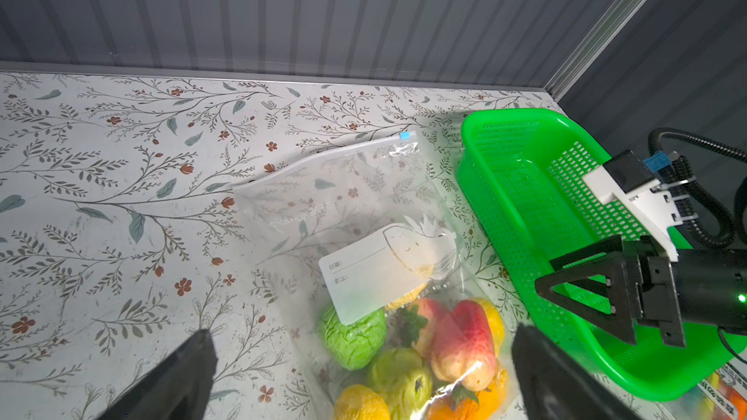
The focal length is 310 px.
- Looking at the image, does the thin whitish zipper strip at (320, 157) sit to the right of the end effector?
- no
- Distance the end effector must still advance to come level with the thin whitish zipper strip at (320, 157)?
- approximately 14.8 inches
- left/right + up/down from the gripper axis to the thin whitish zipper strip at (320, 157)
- left by 2.5 inches; down by 4.3 inches
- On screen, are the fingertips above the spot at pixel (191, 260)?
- no
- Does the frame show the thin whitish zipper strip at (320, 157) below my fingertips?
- no
